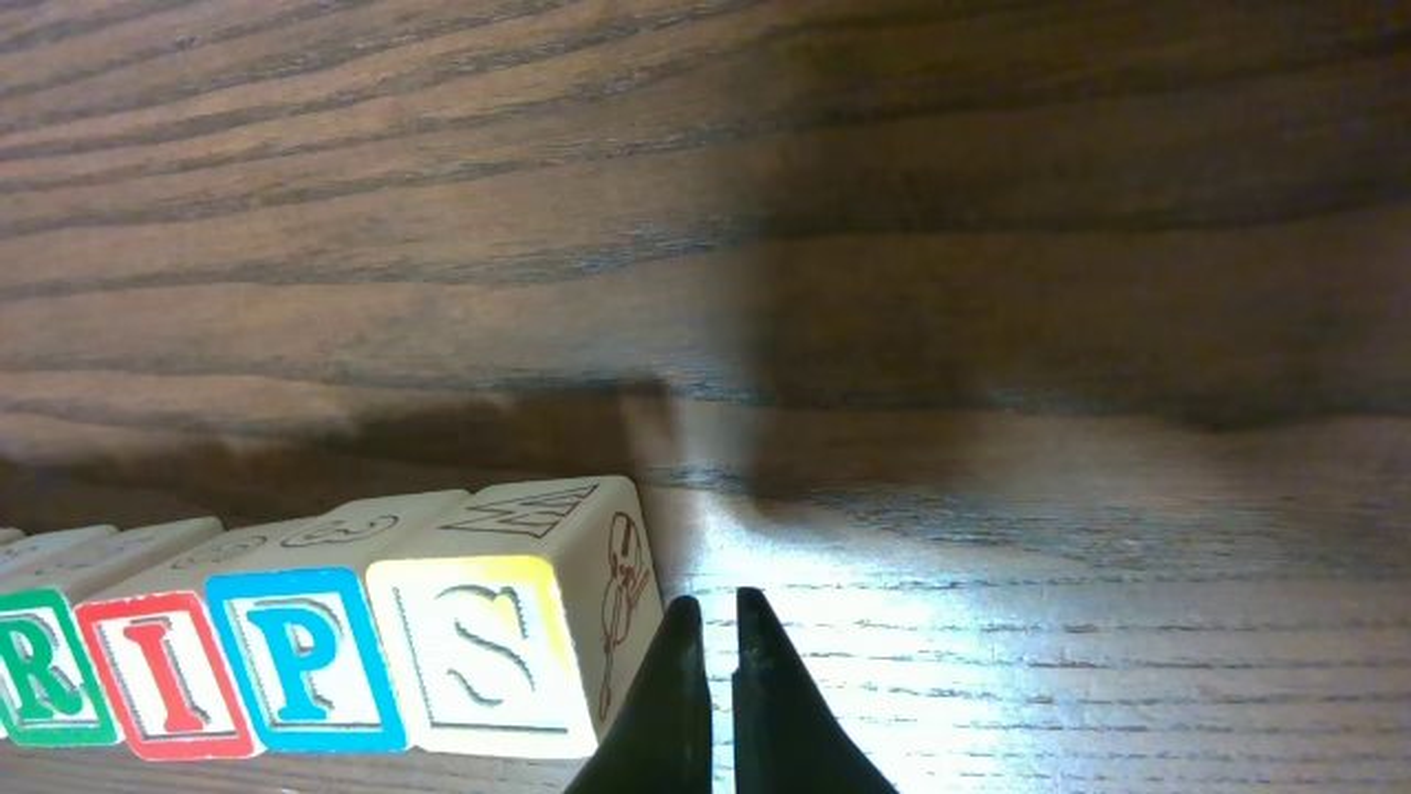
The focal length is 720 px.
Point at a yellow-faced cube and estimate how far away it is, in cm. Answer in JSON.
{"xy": [516, 598], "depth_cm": 9.3}
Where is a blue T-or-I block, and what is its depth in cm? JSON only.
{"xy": [292, 616], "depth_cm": 10.3}
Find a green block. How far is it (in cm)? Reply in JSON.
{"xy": [56, 715], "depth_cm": 12.5}
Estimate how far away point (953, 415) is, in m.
0.101
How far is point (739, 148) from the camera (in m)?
0.101
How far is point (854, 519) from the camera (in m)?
0.109
